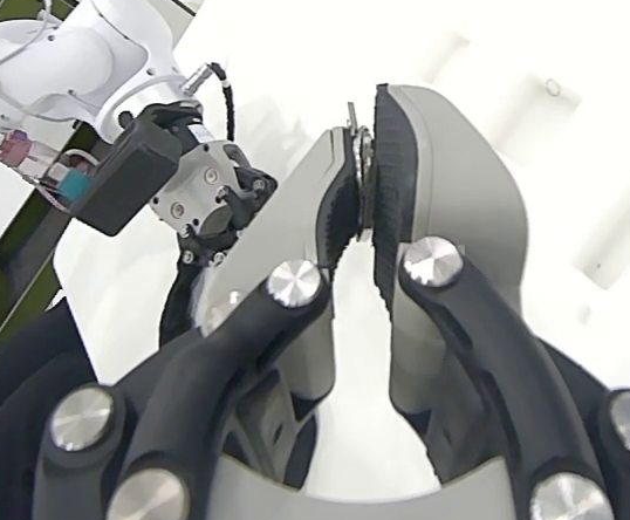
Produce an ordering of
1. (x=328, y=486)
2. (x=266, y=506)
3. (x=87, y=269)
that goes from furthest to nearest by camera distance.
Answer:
(x=87, y=269) → (x=328, y=486) → (x=266, y=506)

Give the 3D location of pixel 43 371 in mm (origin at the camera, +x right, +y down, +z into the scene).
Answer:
(-322, 126, 739)

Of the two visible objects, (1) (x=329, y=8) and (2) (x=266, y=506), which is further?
(1) (x=329, y=8)

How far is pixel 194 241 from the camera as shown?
1.426 ft

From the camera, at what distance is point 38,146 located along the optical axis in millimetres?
1190

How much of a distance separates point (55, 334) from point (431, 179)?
0.798 metres

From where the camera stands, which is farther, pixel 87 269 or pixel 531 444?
pixel 87 269

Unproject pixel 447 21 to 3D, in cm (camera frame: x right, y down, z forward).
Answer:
(8.8, -16.4, 36.2)

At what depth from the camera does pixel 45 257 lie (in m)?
1.266

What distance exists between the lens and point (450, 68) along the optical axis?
0.372 metres

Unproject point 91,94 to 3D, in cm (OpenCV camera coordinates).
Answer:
(-17.5, -12.7, 43.3)

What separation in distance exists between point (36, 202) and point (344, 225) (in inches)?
56.05

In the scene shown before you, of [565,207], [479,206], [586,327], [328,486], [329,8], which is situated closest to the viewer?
[479,206]

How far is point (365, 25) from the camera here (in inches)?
18.62

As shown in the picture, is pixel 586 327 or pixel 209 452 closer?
pixel 209 452

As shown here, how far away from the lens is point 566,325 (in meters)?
0.256

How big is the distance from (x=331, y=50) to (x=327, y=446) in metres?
0.326

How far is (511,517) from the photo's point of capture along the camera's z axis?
0.213 ft

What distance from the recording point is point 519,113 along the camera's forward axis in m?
0.314

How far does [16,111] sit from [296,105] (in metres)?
0.224

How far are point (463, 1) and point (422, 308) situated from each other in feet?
1.093

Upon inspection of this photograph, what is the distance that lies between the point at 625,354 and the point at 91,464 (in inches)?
8.62

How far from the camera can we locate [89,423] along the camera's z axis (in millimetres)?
81
